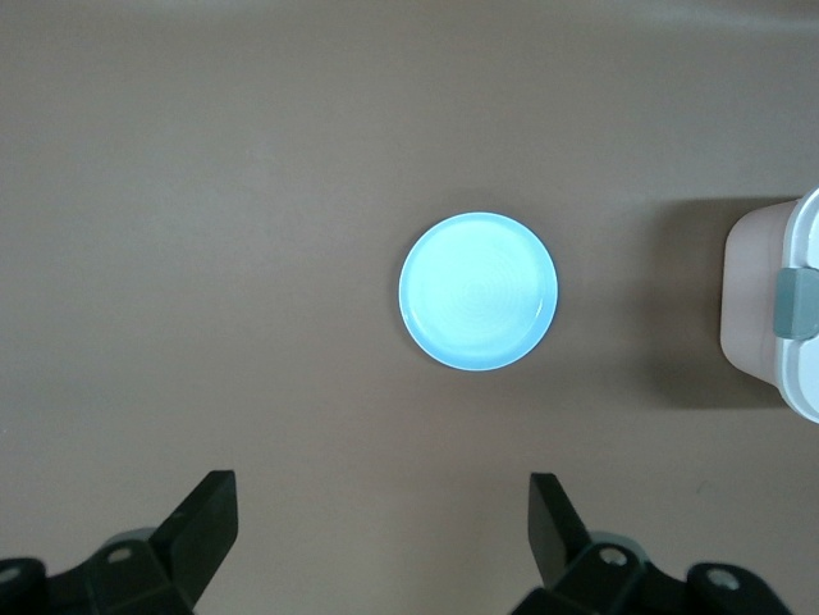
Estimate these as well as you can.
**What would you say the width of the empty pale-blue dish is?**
about 7.4 inches

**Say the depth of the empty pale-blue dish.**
about 23.4 inches

